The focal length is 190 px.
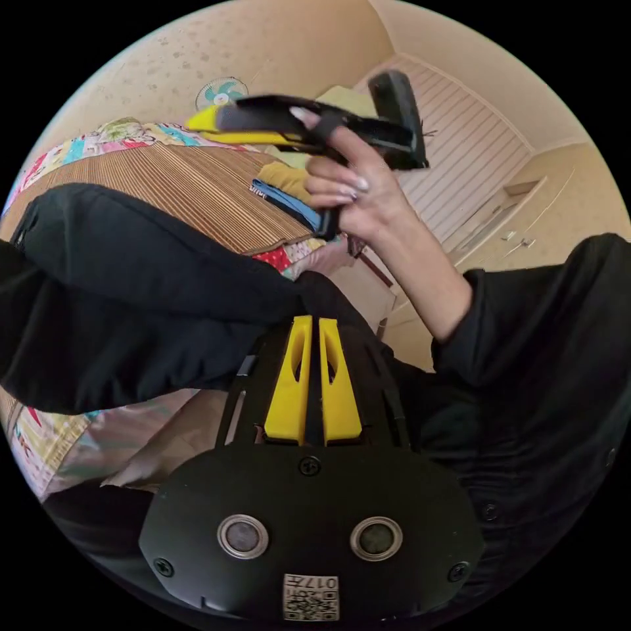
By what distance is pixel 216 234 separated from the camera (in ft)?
1.068

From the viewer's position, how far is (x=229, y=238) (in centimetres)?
34.2

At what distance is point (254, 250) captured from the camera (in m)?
0.371
